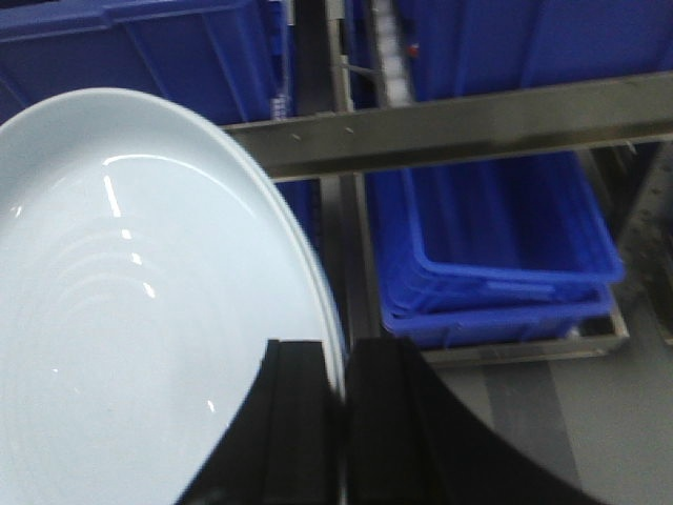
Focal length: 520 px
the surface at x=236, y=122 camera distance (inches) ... 23
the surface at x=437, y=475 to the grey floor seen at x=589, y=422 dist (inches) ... 42
